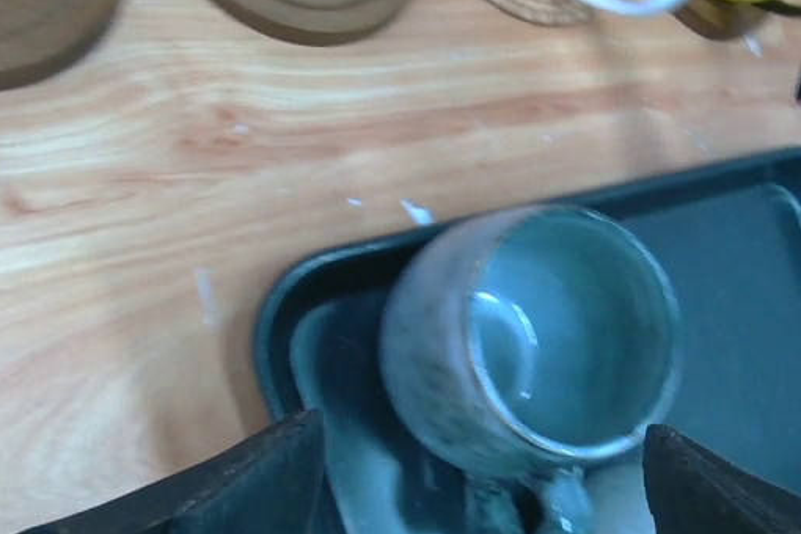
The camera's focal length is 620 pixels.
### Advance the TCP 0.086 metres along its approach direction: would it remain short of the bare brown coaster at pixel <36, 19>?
yes

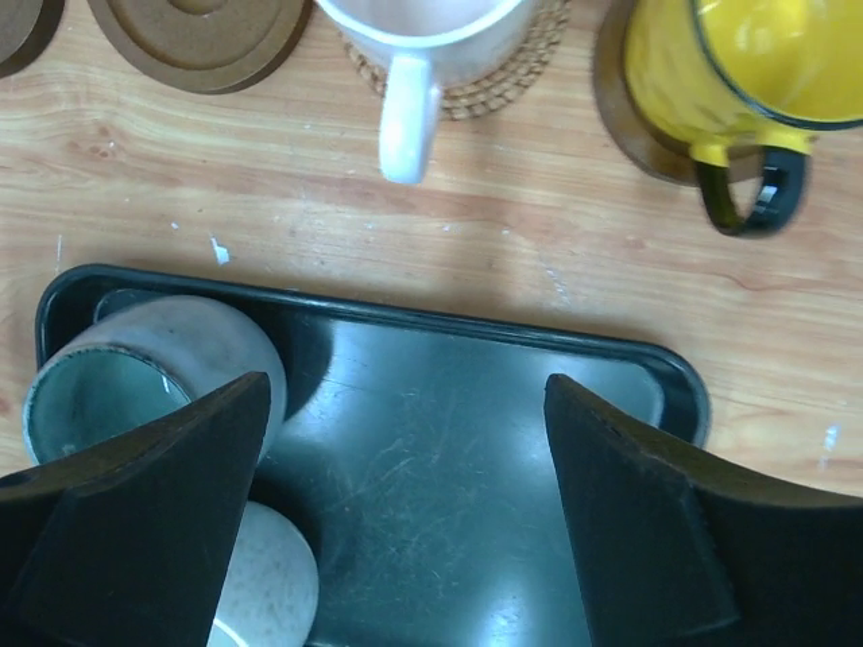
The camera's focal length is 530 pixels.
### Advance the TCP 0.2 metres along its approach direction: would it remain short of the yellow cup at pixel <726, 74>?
no

